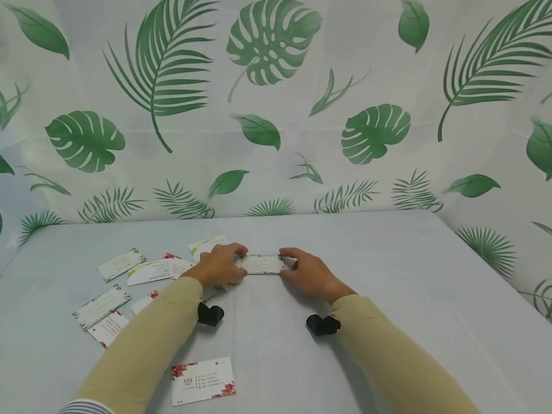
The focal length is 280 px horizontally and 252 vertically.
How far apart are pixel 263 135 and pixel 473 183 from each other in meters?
0.498

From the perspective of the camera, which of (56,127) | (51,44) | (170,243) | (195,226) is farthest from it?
(195,226)

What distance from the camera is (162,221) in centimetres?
68.6

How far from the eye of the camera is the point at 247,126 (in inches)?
21.52

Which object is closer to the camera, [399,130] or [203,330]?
[203,330]

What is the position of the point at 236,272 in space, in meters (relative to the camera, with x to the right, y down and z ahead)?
(-0.075, 0.137, 0.521)

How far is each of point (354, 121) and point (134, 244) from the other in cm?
55.4

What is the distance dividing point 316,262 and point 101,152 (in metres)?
0.498

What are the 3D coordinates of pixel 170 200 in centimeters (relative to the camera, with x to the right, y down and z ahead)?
(-25.8, -1.8, 65.2)

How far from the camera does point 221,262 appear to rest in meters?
0.486

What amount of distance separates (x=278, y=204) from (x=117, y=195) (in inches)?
15.61

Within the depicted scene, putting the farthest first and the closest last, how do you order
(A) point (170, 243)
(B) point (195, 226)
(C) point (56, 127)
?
1. (B) point (195, 226)
2. (A) point (170, 243)
3. (C) point (56, 127)

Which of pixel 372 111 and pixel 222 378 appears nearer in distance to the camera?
pixel 222 378

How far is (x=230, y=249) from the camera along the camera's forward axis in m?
0.525

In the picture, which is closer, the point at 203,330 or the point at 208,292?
the point at 203,330

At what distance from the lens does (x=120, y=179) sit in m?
0.593

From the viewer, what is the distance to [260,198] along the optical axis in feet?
2.248

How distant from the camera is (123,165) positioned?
57.3 cm

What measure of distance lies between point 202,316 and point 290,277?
0.179 m

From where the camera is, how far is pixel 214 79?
1.568 ft

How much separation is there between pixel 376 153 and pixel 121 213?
62.4 centimetres

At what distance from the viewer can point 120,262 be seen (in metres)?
0.545

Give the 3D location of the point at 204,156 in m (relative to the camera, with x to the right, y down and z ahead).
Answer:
(-0.155, -0.122, 0.580)
